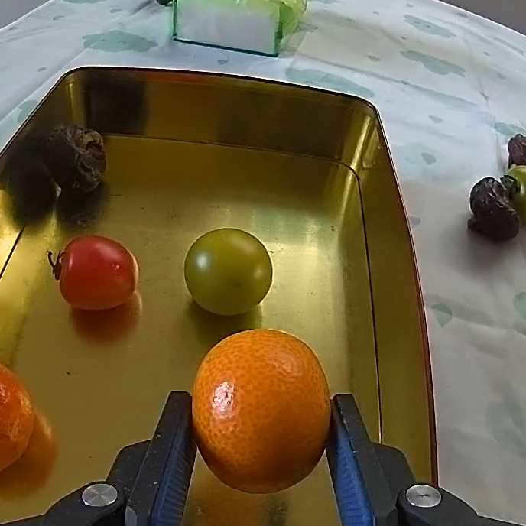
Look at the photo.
Adding atmospheric haze in post, where far objects fade toward gray, which of the mandarin seen at (258, 388) or the green tomato seen at (228, 271) would fade more toward gray?
The green tomato
Judging sizes from this photo as if everything were the same distance away, would you underestimate or overestimate the size of the green tomato seen at (228, 271) relative to the mandarin seen at (258, 388)?
Underestimate
